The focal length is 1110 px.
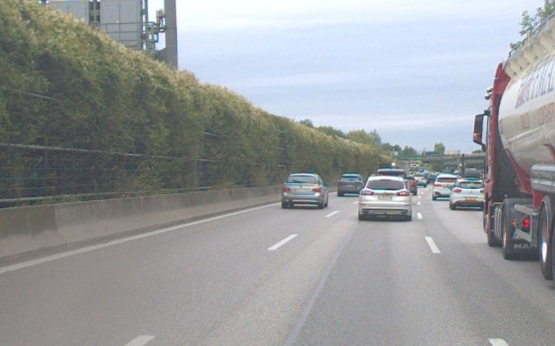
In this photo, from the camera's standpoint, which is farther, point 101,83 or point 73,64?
point 101,83

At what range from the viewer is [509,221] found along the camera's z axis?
2082 cm

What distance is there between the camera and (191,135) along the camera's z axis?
38.6 metres

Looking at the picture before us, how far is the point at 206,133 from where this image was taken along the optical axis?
1689 inches

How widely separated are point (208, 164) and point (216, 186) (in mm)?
1302

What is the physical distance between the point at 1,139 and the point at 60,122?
364 cm

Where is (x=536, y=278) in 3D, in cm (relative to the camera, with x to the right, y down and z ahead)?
(391, 152, 1649)

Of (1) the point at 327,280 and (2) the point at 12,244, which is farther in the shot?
(2) the point at 12,244

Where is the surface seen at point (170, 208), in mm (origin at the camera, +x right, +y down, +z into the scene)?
(-3085, 993, 32934)

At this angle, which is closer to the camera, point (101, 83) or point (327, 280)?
point (327, 280)

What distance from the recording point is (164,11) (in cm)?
4274

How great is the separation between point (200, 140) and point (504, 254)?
19423mm

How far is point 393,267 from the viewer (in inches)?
724

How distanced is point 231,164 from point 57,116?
78.8ft

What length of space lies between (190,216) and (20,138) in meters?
13.2

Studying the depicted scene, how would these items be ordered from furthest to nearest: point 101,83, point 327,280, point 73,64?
point 101,83, point 73,64, point 327,280

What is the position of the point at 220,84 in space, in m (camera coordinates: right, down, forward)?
(-2.34, -3.48, 46.61)

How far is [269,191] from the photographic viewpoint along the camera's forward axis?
2231 inches

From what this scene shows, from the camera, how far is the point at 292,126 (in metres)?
71.3

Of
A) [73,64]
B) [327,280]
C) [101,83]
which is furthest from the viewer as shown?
[101,83]

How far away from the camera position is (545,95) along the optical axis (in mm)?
15632

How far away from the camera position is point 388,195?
118ft

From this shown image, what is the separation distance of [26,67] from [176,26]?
1979 cm
